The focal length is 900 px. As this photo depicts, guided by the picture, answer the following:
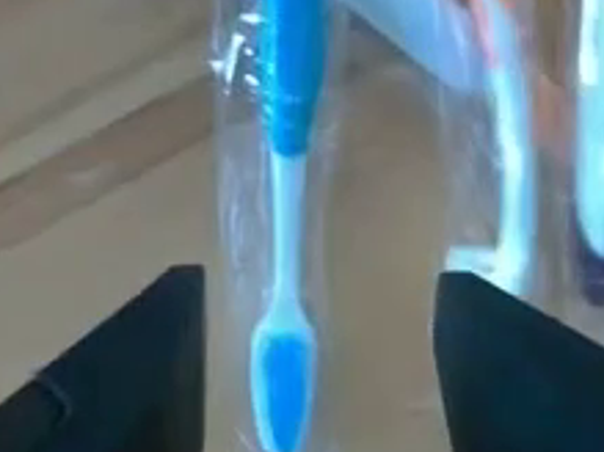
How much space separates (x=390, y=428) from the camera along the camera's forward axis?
0.658 ft

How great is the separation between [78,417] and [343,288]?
12.6 cm

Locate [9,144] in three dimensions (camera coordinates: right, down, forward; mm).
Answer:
(-59, -16, 177)

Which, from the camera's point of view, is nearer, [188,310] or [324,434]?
[188,310]

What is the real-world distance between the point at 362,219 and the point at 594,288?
48 mm

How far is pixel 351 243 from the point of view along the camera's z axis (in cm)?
18.8

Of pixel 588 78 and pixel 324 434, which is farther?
pixel 324 434

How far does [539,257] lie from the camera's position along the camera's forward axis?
0.592 ft

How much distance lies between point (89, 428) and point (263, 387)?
124 millimetres

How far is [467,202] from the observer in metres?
0.180

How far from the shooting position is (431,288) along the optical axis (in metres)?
0.190

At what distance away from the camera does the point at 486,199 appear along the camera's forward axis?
179mm

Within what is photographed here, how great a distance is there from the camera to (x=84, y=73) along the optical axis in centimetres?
17.4

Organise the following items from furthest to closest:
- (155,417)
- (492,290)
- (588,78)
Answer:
1. (588,78)
2. (492,290)
3. (155,417)

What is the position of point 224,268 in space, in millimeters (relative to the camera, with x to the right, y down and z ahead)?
(-16, 9, 188)

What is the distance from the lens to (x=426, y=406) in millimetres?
200

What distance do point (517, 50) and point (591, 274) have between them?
0.155ft
